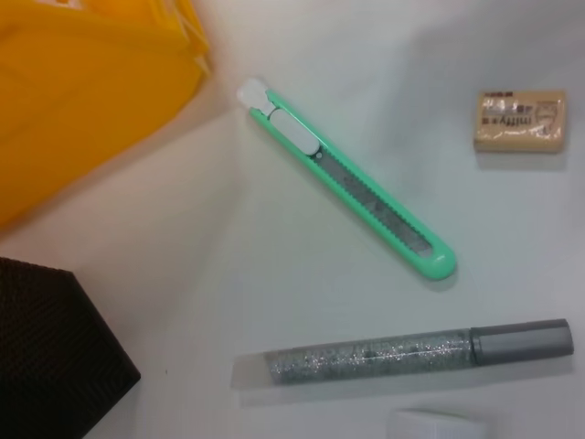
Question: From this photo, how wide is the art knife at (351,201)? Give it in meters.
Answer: Close to 0.015 m.

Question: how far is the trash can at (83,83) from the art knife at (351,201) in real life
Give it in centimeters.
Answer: Straight line: 12.3 cm.

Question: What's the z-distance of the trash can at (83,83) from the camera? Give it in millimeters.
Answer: That's 235 mm.

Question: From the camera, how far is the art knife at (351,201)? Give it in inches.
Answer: The art knife at (351,201) sits about 9.3 in away.

